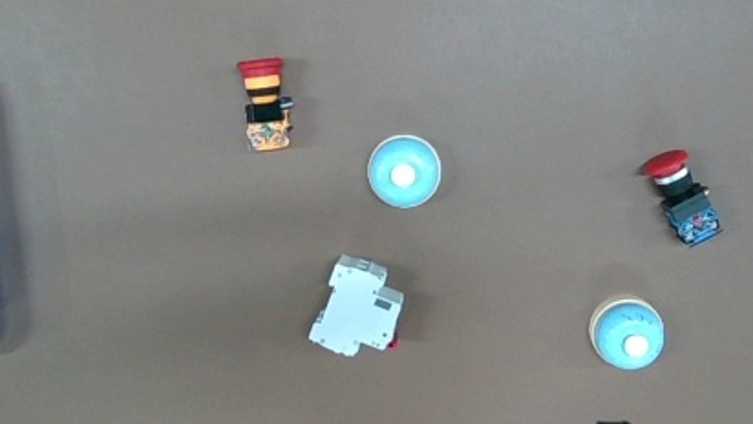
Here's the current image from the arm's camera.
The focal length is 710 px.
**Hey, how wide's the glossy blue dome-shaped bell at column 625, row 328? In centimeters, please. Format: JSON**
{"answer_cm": 6.2}

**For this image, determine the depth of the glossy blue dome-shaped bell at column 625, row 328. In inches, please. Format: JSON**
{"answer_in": 24.0}

